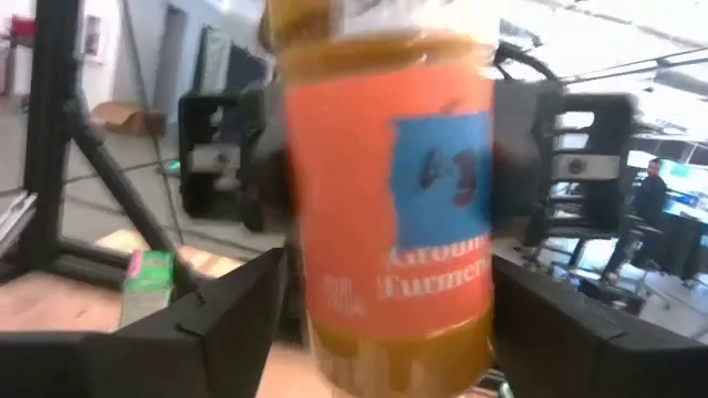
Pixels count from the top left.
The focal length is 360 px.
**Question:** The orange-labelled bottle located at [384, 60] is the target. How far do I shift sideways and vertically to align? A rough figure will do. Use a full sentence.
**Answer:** Aligning the claw with the orange-labelled bottle in the end effector's frame takes 1 cm left and 6 cm up.

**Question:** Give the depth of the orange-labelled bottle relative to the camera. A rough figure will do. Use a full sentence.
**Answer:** The camera is separated from the orange-labelled bottle by 6 cm.

